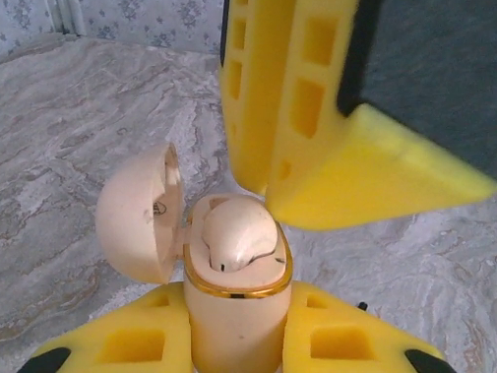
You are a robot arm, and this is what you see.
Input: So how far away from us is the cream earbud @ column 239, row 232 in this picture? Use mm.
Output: 72 mm
